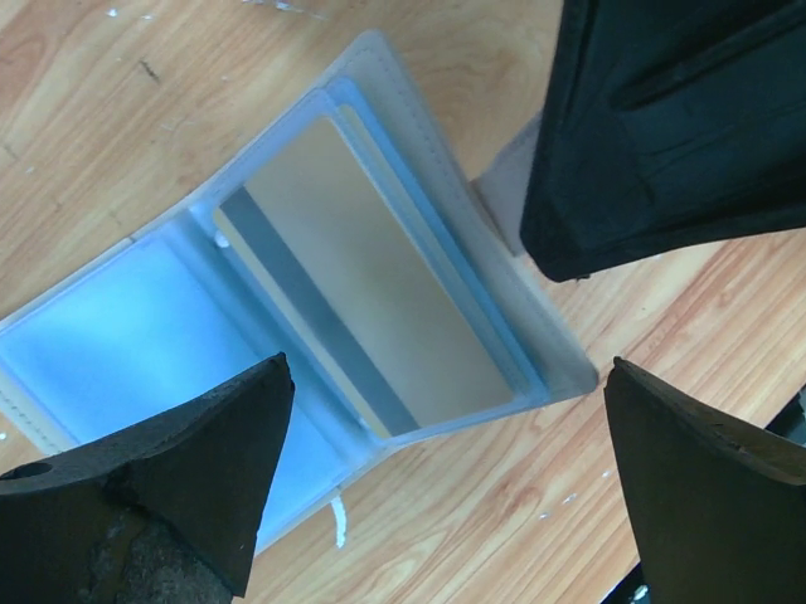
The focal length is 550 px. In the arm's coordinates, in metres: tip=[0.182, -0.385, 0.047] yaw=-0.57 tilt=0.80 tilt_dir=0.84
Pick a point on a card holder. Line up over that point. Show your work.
Card holder: pixel (328, 258)
Spot straight below the gripper: (449, 371)
Gap right in the picture ≈ -0.032 m
Gap up in the picture ≈ 0.030 m
Picture right, in the arm's axes = (cos(yaw), sin(yaw)) = (cos(-0.57), sin(-0.57)) = (0.842, -0.540)
Picture up, in the arm's axes = (-sin(yaw), cos(yaw)) = (0.540, 0.842)
Move = gap right · picture right + gap up · picture up = -0.032 · (0.842, -0.540) + 0.030 · (0.540, 0.842) = (-0.011, 0.043) m
Target = tip + move = (0.182, -0.385) + (-0.011, 0.043) = (0.171, -0.342) m
Length of the move = √((-0.011)² + 0.043²) = 0.044 m
Lined up to begin with (within 0.02 m)? 0.044 ≥ 0.02, so no
